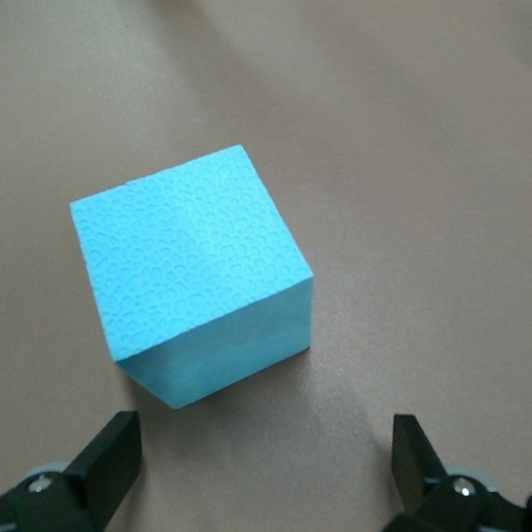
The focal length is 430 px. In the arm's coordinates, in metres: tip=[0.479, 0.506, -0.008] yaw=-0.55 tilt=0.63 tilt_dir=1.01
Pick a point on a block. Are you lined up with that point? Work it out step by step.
Block: at (201, 276)
Going straight down, the gripper lands at: (270, 424)
Offset right in the image ≈ -0.018 m
Offset up in the image ≈ 0.031 m
Image right, in the arm's axes = (cos(yaw), sin(yaw)) = (cos(-0.55), sin(-0.55)) = (0.853, -0.523)
Image up, in the arm's axes = (-sin(yaw), cos(yaw)) = (0.523, 0.853)
Move = offset right × image right + offset up × image up = -0.018 × (0.853, -0.523) + 0.031 × (0.523, 0.853) = (0.001, 0.036) m
Target = tip + move = (0.479, 0.506) + (0.001, 0.036) = (0.480, 0.542) m
Length of the move = √(0.001² + 0.036²) = 0.036 m
Lined up (within 0.02 m)? 0.036 ≥ 0.02, so no
